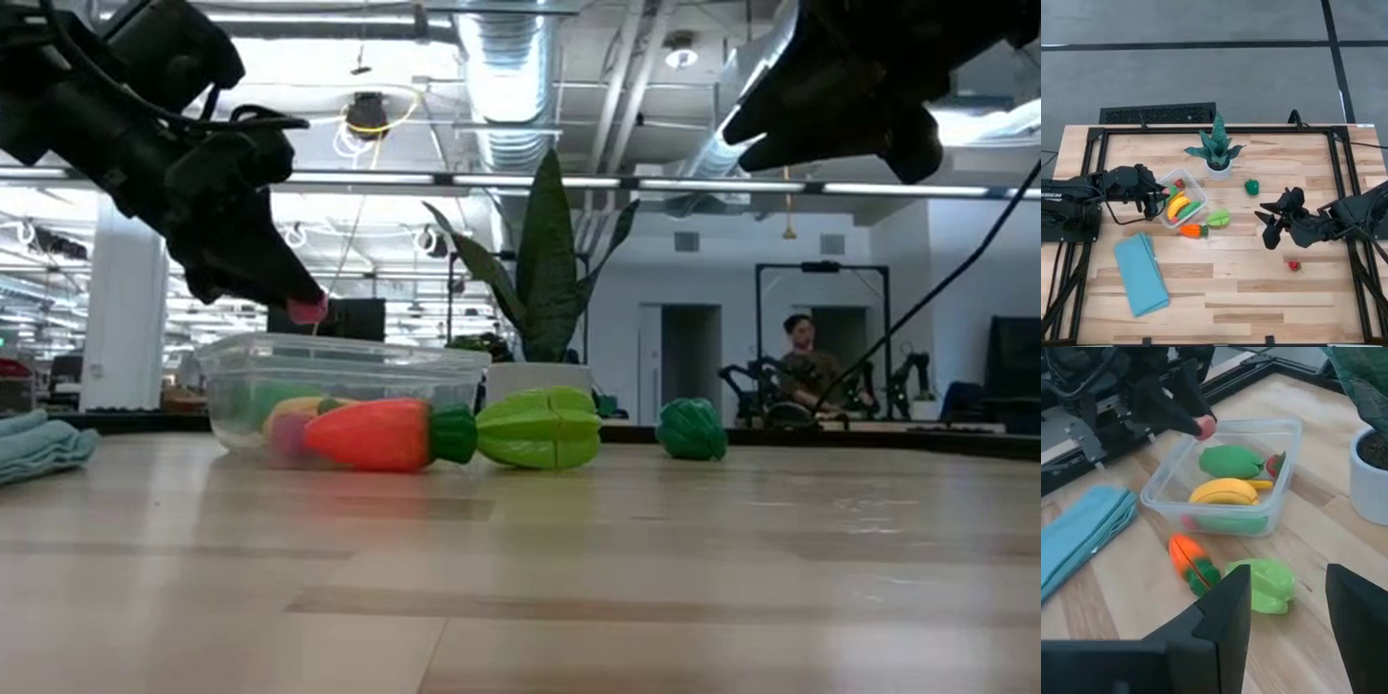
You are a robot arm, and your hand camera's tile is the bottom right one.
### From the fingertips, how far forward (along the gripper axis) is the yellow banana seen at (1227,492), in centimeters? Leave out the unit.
28.7

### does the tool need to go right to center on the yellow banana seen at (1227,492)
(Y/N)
N

